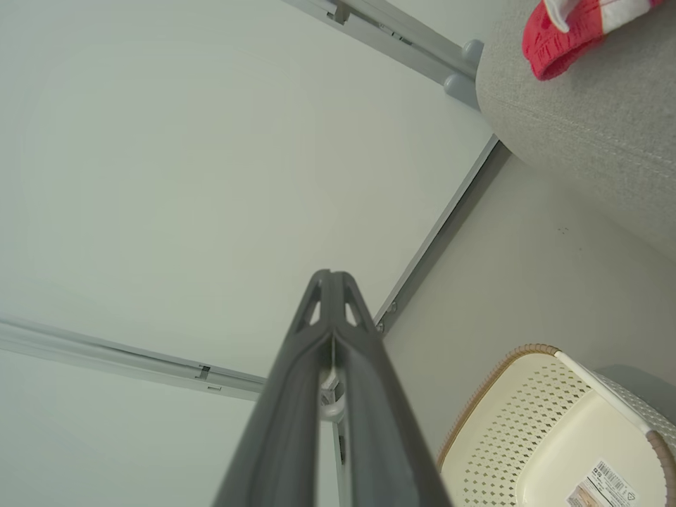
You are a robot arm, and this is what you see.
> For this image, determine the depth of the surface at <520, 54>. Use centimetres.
31.3 cm
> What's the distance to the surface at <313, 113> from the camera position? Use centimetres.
70.4 cm
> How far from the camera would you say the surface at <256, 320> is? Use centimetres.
96.2 cm
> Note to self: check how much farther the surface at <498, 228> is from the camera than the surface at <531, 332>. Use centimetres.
14.9 cm
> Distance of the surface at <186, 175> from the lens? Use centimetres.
73.8 cm
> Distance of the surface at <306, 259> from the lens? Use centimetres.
87.6 cm
